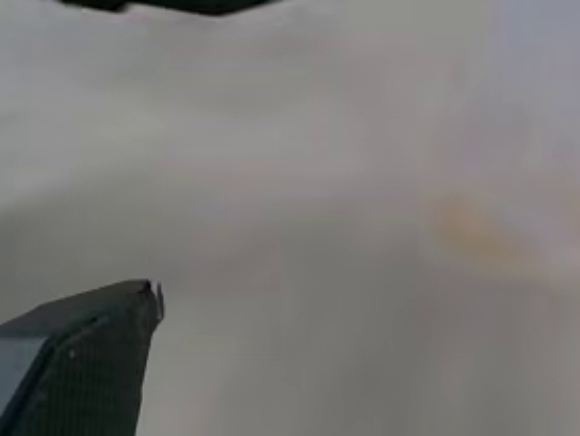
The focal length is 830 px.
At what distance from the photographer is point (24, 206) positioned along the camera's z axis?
35.9 centimetres

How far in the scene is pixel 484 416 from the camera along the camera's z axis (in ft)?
0.849

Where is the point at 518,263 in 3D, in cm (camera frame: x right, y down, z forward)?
(9.4, 1.9, 33.0)

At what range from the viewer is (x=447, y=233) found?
1.138ft

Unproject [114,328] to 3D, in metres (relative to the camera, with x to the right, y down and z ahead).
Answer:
(-0.018, 0.012, 0.088)

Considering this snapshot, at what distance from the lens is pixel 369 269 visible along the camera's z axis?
1.065ft

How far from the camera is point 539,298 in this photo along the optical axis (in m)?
0.310

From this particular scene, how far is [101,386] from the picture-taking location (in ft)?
0.275

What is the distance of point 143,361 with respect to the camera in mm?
98

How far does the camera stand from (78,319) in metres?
0.084

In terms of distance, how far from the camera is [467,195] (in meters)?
0.370
